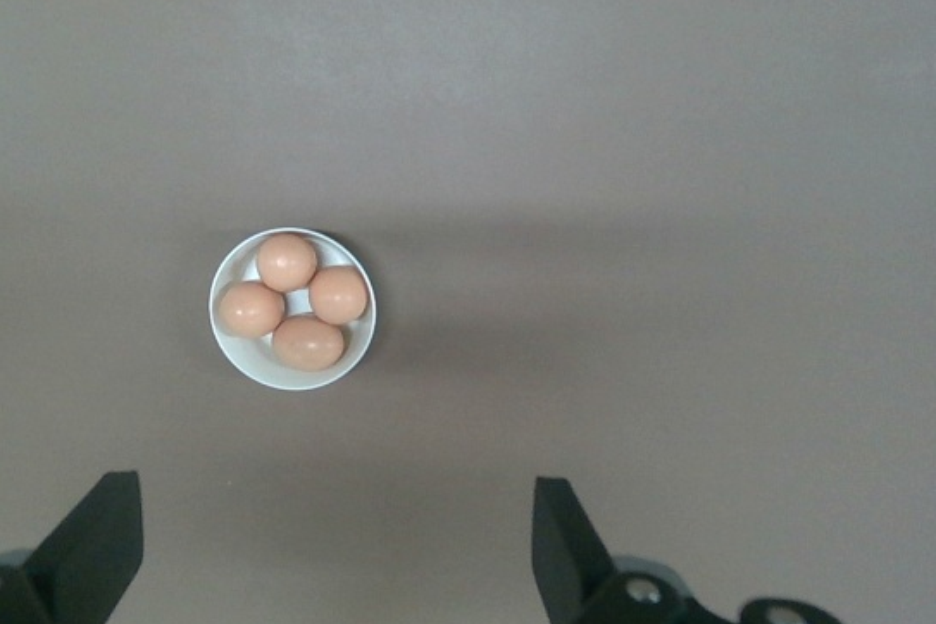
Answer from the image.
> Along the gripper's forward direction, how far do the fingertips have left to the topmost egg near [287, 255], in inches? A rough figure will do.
12 in more.
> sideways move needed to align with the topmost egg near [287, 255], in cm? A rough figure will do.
Looks like 6 cm left.
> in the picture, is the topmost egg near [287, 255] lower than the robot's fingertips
No.
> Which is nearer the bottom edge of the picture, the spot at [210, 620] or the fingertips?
The spot at [210, 620] is closer to the bottom edge than the fingertips.
